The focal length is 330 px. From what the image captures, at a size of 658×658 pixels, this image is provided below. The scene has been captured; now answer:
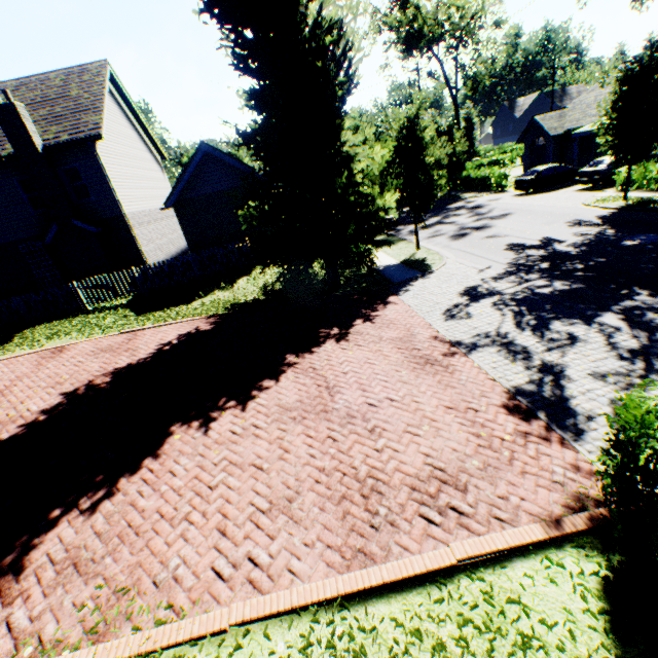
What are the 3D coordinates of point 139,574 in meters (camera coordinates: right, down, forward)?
(-2.27, 2.94, 3.94)

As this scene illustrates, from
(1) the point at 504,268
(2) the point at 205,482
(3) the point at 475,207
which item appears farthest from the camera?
(3) the point at 475,207

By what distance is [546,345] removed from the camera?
7.30m

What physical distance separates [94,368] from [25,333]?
697 centimetres

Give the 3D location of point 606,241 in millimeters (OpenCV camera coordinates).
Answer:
(10468, -3321, 12430)

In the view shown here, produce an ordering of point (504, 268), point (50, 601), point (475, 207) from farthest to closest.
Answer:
point (475, 207), point (504, 268), point (50, 601)

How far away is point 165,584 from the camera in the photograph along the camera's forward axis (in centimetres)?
381

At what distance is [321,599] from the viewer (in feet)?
11.4

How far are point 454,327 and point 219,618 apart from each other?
787 cm

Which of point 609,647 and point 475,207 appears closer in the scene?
point 609,647

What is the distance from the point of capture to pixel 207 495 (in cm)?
489

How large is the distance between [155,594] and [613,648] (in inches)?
181

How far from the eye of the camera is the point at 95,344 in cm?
1115

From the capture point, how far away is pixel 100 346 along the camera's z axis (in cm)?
1091

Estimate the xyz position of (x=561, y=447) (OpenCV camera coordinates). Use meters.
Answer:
(3.57, 1.82, 5.04)

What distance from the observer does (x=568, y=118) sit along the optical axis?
3275cm

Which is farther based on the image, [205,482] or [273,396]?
[273,396]

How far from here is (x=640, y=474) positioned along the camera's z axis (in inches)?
137

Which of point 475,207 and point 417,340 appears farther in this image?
point 475,207

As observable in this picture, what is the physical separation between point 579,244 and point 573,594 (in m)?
13.3

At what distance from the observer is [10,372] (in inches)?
399

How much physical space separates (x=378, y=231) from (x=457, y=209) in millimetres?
16866

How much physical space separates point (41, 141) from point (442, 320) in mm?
19281
